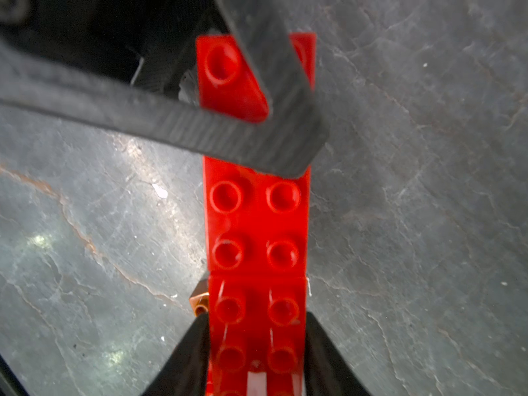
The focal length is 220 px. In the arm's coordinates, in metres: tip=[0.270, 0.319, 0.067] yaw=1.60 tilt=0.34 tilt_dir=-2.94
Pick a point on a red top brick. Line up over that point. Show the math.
Red top brick: at (256, 220)
Spot straight below the gripper: (257, 324)
Offset right in the image ≈ -0.001 m
Offset up in the image ≈ 0.047 m
Image right, in the arm's axes = (cos(yaw), sin(yaw)) = (cos(1.60), sin(1.60)) = (-0.029, 1.000)
Image up, in the arm's axes = (-sin(yaw), cos(yaw)) = (-1.000, -0.029)
Move = offset right × image right + offset up × image up = -0.001 × (-0.029, 1.000) + 0.047 × (-1.000, -0.029) = (-0.047, -0.002) m
Target = tip + move = (0.270, 0.319) + (-0.047, -0.002) = (0.223, 0.317) m
Distance to move = √((-0.047)² + (-0.002)²) = 0.047 m
Lined up to begin with (within 0.02 m)? 0.047 ≥ 0.02, so no
